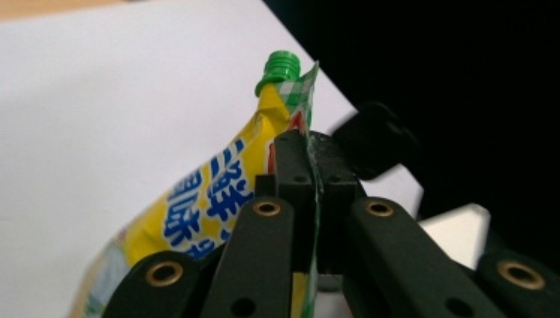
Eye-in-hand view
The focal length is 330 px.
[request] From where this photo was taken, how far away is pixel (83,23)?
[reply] About 339 mm.
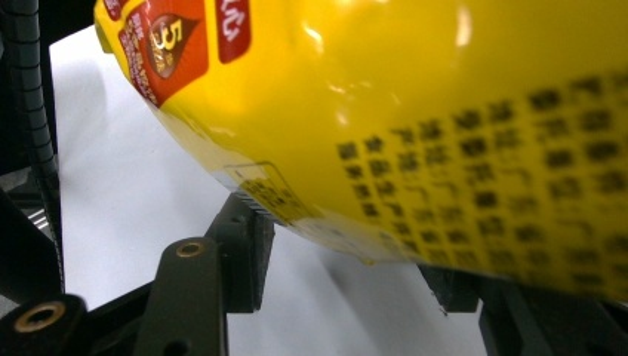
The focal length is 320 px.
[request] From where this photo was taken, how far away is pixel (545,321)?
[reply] About 52 mm.
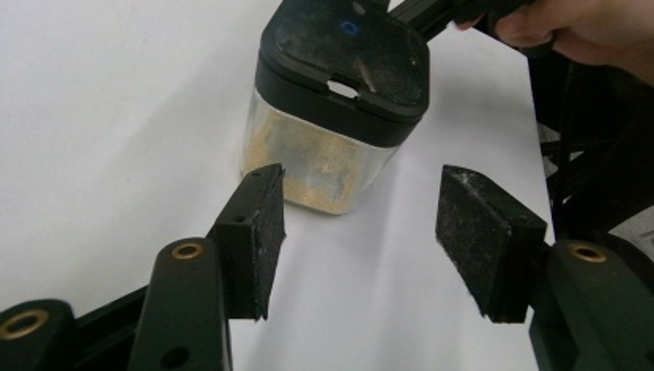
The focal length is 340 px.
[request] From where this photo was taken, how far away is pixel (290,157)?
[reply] About 163 mm.
